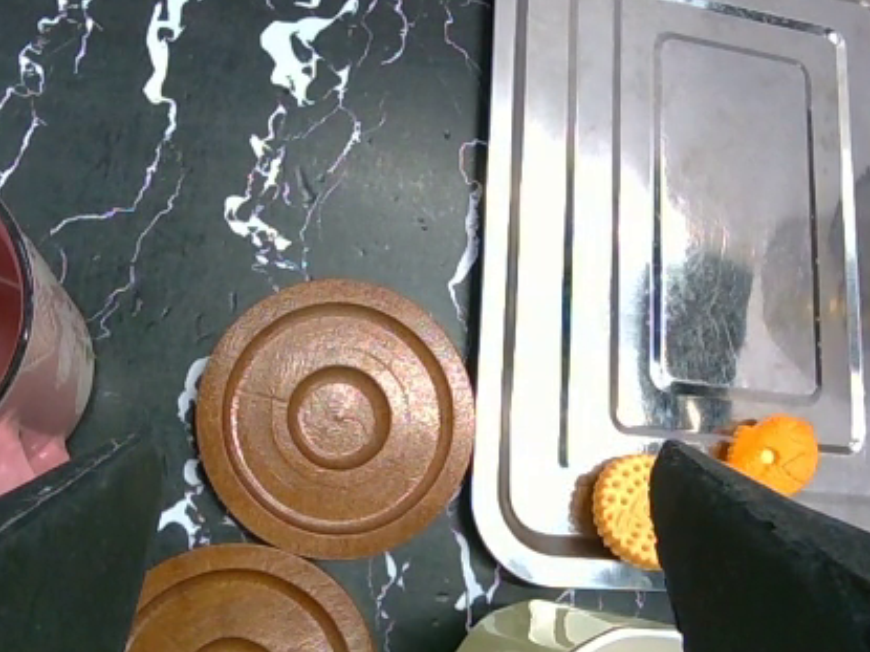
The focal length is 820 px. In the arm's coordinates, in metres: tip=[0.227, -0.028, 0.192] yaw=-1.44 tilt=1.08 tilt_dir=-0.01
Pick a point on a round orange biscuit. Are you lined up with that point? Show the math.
Round orange biscuit: at (621, 497)
Going straight down, the gripper lands at: (295, 478)
Offset right in the image ≈ 0.131 m
Offset up in the image ≈ -0.007 m
Image right, in the arm's axes = (cos(yaw), sin(yaw)) = (cos(-1.44), sin(-1.44)) = (0.130, -0.991)
Image up, in the arm's axes = (-sin(yaw), cos(yaw)) = (0.991, 0.130)
Move = offset right × image right + offset up × image up = 0.131 × (0.130, -0.991) + (-0.007) × (0.991, 0.130) = (0.010, -0.131) m
Goal = tip + move = (0.227, -0.028) + (0.010, -0.131) = (0.237, -0.159) m
Distance to move = √(0.010² + (-0.131)²) = 0.131 m
Lined up (within 0.02 m)? 0.131 ≥ 0.02, so no
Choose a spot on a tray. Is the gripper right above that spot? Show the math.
Tray: at (728, 183)
Going straight down, the gripper lands at: (295, 478)
Offset right in the image ≈ 0.203 m
Offset up in the image ≈ 0.142 m
Image right, in the arm's axes = (cos(yaw), sin(yaw)) = (cos(-1.44), sin(-1.44)) = (0.130, -0.991)
Image up, in the arm's axes = (-sin(yaw), cos(yaw)) = (0.991, 0.130)
Move = offset right × image right + offset up × image up = 0.203 × (0.130, -0.991) + 0.142 × (0.991, 0.130) = (0.167, -0.183) m
Goal = tip + move = (0.227, -0.028) + (0.167, -0.183) = (0.394, -0.211) m
Distance to move = √(0.167² + (-0.183)²) = 0.248 m
Lined up (within 0.02 m)? 0.248 ≥ 0.02, so no
